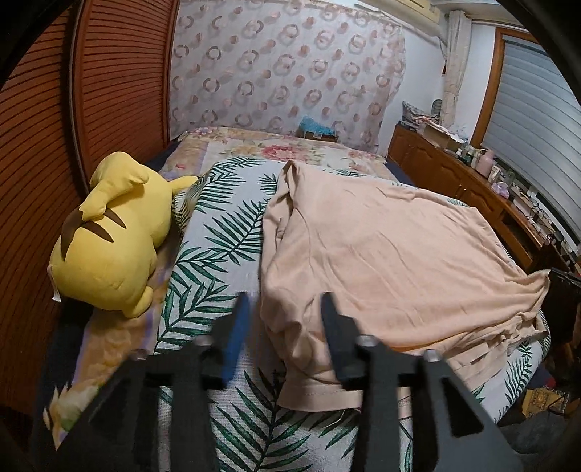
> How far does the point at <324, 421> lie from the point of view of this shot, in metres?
0.109 m, roughly.
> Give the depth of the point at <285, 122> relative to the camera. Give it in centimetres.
Looks like 180.5 cm.
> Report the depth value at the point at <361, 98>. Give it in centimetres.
Maybe 166.5 cm.
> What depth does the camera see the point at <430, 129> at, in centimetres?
Roughly 143.3 cm from the viewpoint.
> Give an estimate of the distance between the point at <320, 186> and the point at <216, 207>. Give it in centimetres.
About 13.6 cm, straight-line.
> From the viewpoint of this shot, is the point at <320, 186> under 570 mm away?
yep
